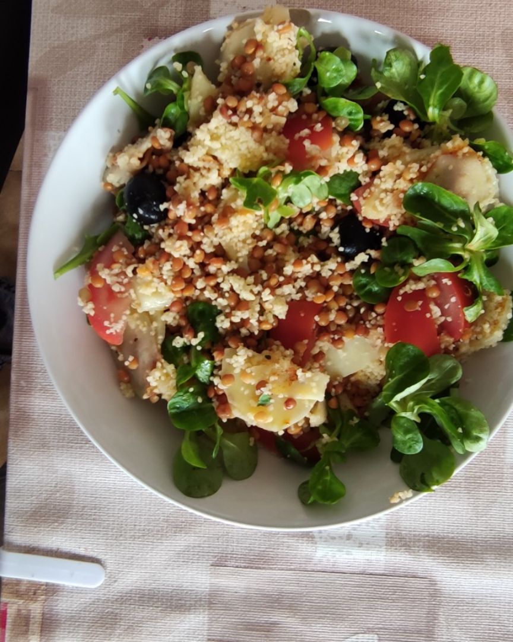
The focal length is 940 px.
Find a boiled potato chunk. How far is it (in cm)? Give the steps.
Location: (274, 386)
Edge pixels: (221, 371), (323, 400)
Size in the image = sqrt((323 - 221)^2 + (400 - 371)^2) = 106 px
Physical size ≈ 4.3 cm
Depth = focal length * physical size / size in the image = 940 * 4.3 / 106 = 38.1 cm
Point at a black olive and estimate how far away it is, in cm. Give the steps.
Location: (145, 198)
Edge pixels: (141, 174), (150, 224)
Size in the image = sqrt((150 - 141)^2 + (224 - 174)^2) = 51 px
Physical size ≈ 2.1 cm
Depth = focal length * physical size / size in the image = 940 * 2.1 / 51 = 38.7 cm
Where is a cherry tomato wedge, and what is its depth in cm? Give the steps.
Location: (107, 295)
Edge pixels: (108, 342), (117, 232)
Size in the image = sqrt((117 - 108)^2 + (342 - 232)^2) = 110 px
Physical size ≈ 4.6 cm
Depth = focal length * physical size / size in the image = 940 * 4.6 / 110 = 39.3 cm
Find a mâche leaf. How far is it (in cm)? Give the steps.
Location: (439, 81)
Edge pixels: (431, 120), (445, 46)
Size in the image = sqrt((445 - 431)^2 + (120 - 46)^2) = 75 px
Physical size ≈ 3.0 cm
Depth = focal length * physical size / size in the image = 940 * 3.0 / 75 = 37.6 cm
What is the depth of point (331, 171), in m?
0.378
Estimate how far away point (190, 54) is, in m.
0.381
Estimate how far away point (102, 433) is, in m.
0.389
